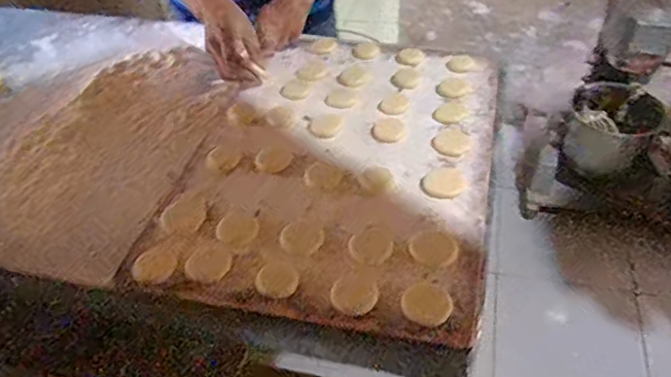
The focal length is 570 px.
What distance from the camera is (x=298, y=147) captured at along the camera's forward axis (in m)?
0.85

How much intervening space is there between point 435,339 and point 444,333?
1.2cm

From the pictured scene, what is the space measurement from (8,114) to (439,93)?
2.535 ft

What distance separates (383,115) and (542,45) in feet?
4.78

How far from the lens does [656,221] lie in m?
1.89

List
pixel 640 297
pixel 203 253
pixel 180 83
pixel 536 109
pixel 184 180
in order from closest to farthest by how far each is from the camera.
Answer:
pixel 203 253
pixel 184 180
pixel 180 83
pixel 640 297
pixel 536 109

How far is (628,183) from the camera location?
6.265ft

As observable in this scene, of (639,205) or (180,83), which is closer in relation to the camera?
(180,83)

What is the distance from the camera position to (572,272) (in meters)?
1.94

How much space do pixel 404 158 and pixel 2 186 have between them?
23.65 inches

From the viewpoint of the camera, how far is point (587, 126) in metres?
1.92

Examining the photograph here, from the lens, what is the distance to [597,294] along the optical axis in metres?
1.92

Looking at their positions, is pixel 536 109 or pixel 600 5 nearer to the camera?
pixel 600 5

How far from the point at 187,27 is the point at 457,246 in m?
0.76

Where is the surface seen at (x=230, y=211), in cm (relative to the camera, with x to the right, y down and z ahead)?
(-13.9, 3.0, 76.3)

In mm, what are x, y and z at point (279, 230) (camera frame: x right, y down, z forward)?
(-72, 54, 737)

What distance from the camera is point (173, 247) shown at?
72.1cm

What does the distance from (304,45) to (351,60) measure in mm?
101

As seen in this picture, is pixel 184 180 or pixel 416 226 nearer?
pixel 416 226

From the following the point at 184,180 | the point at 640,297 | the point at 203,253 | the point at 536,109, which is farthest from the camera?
the point at 536,109

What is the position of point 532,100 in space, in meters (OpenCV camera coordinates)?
(0.777, -0.347, 2.265)

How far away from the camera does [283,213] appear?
760 millimetres

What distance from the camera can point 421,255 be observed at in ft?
2.23
